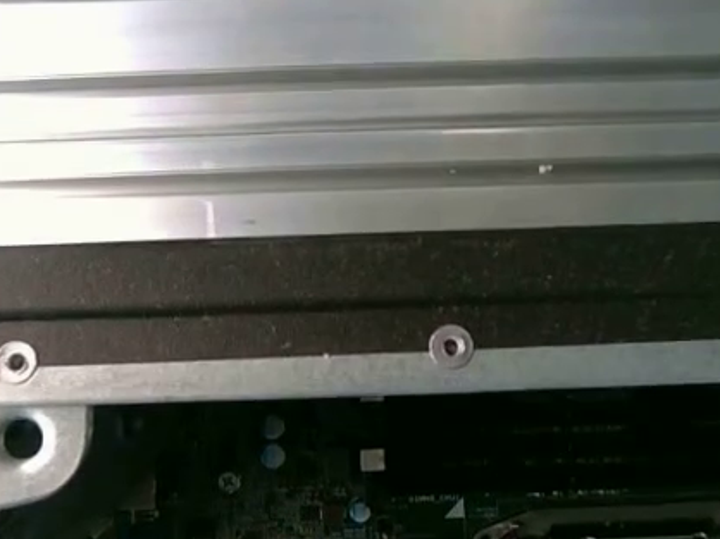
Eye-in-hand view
<question>Determine whether the surface at (59, 450) is positioned at a distance of less than 14 centimetres from the camera.</question>
<answer>yep</answer>
<question>Determine whether the surface at (698, 307) is positioned at a distance of less than 6 centimetres from the camera.</question>
<answer>nope</answer>
<question>Determine whether the surface at (307, 252) is positioned at a distance of less than 10 centimetres from the camera.</question>
<answer>yep</answer>
<question>Determine whether the surface at (62, 272) is positioned at a distance of less than 3 centimetres from the camera.</question>
<answer>nope</answer>
<question>Determine whether the surface at (316, 431) is positioned at a distance of less than 13 centimetres from the camera.</question>
<answer>nope</answer>
<question>Determine whether the surface at (684, 369) is positioned at a distance of less than 10 centimetres from the camera.</question>
<answer>yep</answer>
<question>Depth estimate for the surface at (491, 355), please.</question>
<answer>roughly 7.9 centimetres</answer>
